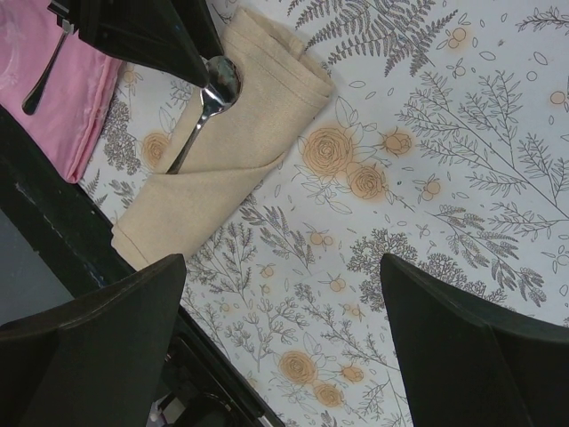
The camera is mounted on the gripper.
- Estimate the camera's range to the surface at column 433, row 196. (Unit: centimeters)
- 27.4 cm.
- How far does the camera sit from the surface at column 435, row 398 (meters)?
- Estimated at 0.096 m.
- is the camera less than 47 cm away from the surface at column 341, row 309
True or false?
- true
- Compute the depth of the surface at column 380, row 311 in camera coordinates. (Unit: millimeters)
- 312 mm from the camera.
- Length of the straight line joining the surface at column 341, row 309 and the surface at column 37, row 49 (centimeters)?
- Best guess: 40.7 cm.
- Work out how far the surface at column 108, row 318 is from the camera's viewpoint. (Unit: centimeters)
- Close to 8.6 cm.
